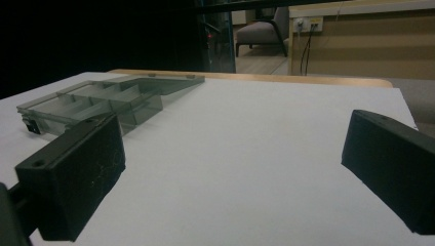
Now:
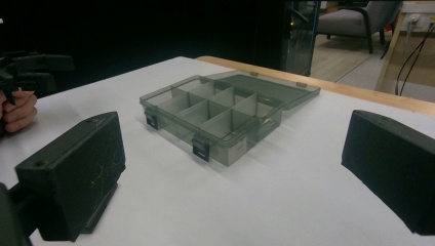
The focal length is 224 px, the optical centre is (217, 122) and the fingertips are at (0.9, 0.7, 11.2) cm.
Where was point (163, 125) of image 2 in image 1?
[46, 129]
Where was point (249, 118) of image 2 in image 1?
[124, 104]
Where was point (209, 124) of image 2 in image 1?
[84, 114]
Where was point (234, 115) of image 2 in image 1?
[113, 105]
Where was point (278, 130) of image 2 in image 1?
[160, 113]
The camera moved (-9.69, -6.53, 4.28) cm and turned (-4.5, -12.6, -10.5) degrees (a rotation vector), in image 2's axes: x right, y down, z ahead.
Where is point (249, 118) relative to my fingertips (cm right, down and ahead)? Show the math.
In image 1: (124, 104)
Lens distortion: small
With the camera's turn undone = (124, 104) rotated by (4.5, 12.6, 10.5) degrees = (183, 76)
Parallax in x = 183 - 249 = -66 px
Pixels from centre = 183 - 217 = -34 px
Depth = (focal length × move right - pixels from centre × move ahead) / parallax = (224 × (-9.69) - (-34) × 4.28) / (-66) = (-2170.56 - (-145.52)) / (-66) = -2025.04 / (-66) = 30.7 cm
Right of the camera = (x - centre x) × depth / focal length = (249 - 217) × 30.7 / 224 = 4.4 cm
Down from the camera = (y - centre y) × depth / focal length = (118 - 122) × 30.7 / 224 = -0.5 cm
From the fingertips = (right, down, depth) - fingertips = (4.4, -0.5, 30.7) - (0.9, 0.7, 11.2) = (3.5, -1.2, 19.5) cm
Between the fingers? no
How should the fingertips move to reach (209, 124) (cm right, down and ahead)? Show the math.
In image 1: (84, 114)
Lens distortion: small
With the camera's turn undone = (84, 114) rotated by (4.5, 12.6, 10.5) degrees = (147, 80)
Parallax in x = 147 - 209 = -62 px
Pixels from centre = 147 - 217 = -70 px
Depth = (focal length × move right - pixels from centre × move ahead) / parallax = (224 × (-9.69) - (-70) × 4.28) / (-62) = (-2170.56 - (-299.6)) / (-62) = -1870.96 / (-62) = 30.2 cm
Right of the camera = (x - centre x) × depth / focal length = (209 - 217) × 30.2 / 224 = -1.1 cm
Down from the camera = (y - centre y) × depth / focal length = (124 - 122) × 30.2 / 224 = 0.3 cm
From the fingertips = (right, down, depth) - fingertips = (-1.1, 0.3, 30.2) - (0.9, 0.7, 11.2) = (-2.0, -0.4, 19.0) cm
Between the fingers? no
